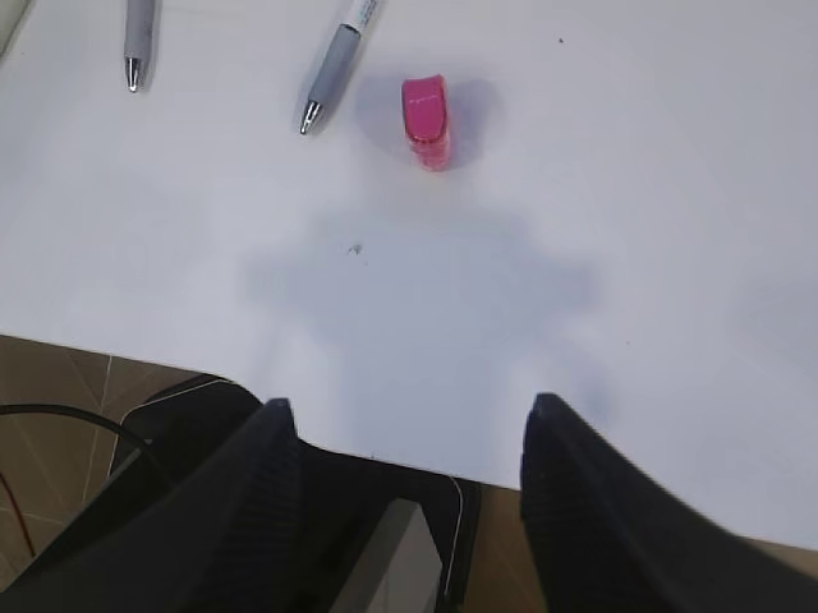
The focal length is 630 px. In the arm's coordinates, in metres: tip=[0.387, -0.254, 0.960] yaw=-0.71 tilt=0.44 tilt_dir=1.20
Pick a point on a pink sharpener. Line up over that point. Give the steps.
Pink sharpener: pixel (426, 119)
Spot straight below the gripper: (455, 331)
Error right in the picture ≈ -0.011 m
Error up in the picture ≈ 0.094 m
Picture right, in the arm's axes = (cos(yaw), sin(yaw)) = (cos(-0.71), sin(-0.71)) = (0.758, -0.652)
Picture up, in the arm's axes = (-sin(yaw), cos(yaw)) = (0.652, 0.758)
Move = error right × picture right + error up × picture up = -0.011 × (0.758, -0.652) + 0.094 × (0.652, 0.758) = (0.053, 0.078) m
New position = tip + move = (0.387, -0.254) + (0.053, 0.078) = (0.440, -0.176) m
Length of the move = √(0.053² + 0.078²) = 0.094 m
Already lined up (within 0.02 m)? 0.094 ≥ 0.02, so no
